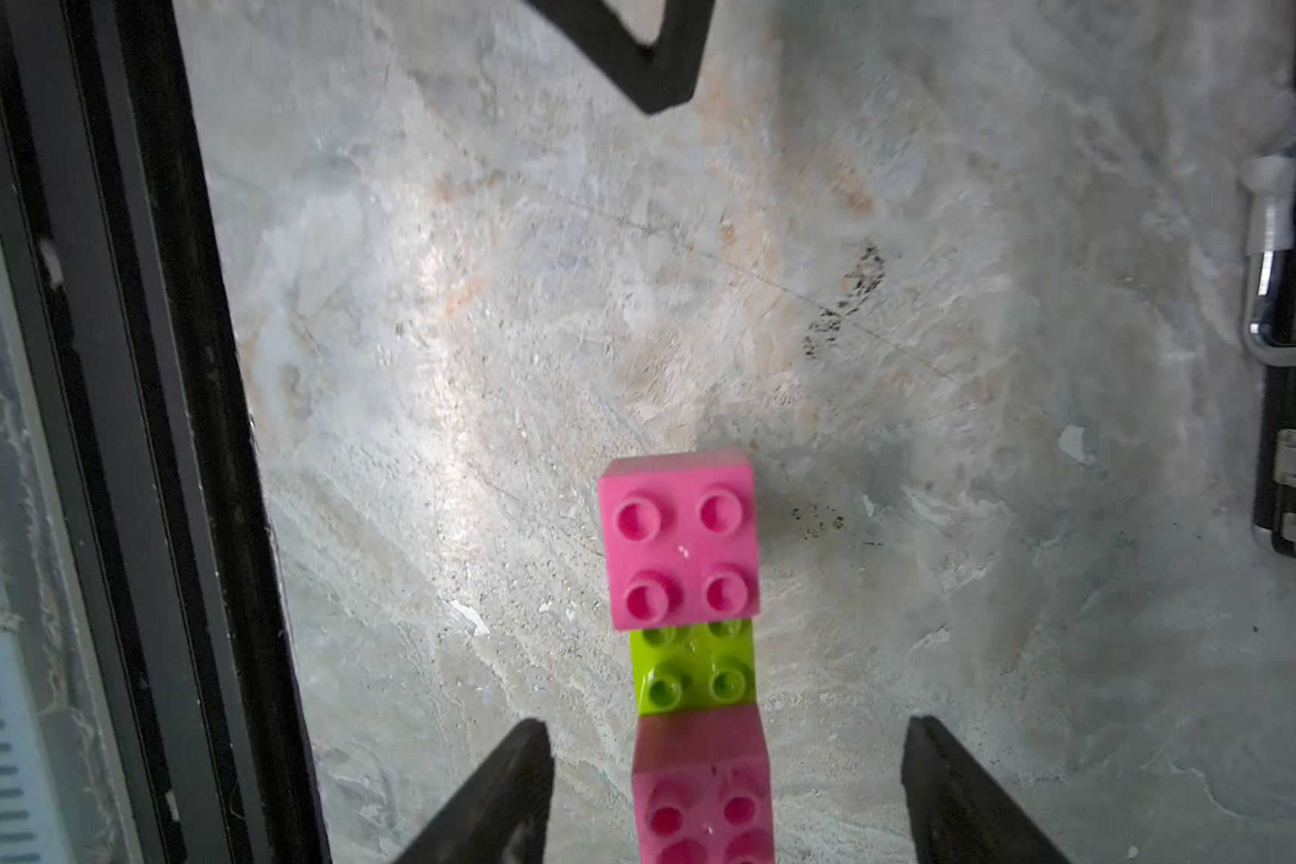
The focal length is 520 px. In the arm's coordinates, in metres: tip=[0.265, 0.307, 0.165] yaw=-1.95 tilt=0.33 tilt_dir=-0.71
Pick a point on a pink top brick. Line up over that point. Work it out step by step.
Pink top brick: at (704, 819)
Where the gripper would land: (707, 647)
Gap right in the image ≈ -0.002 m
Gap up in the image ≈ -0.030 m
Image right, in the arm's axes = (cos(yaw), sin(yaw)) = (cos(-1.95), sin(-1.95)) = (-0.370, -0.929)
Image up, in the arm's axes = (-sin(yaw), cos(yaw)) = (0.929, -0.370)
Move = gap right · image right + gap up · image up = -0.002 · (-0.370, -0.929) + (-0.030) · (0.929, -0.370) = (-0.027, 0.013) m
Goal = tip + move = (0.265, 0.307) + (-0.027, 0.013) = (0.238, 0.320) m
Length of the move = √((-0.027)² + 0.013²) = 0.030 m
Already lined up (within 0.02 m)? 0.030 ≥ 0.02, so no
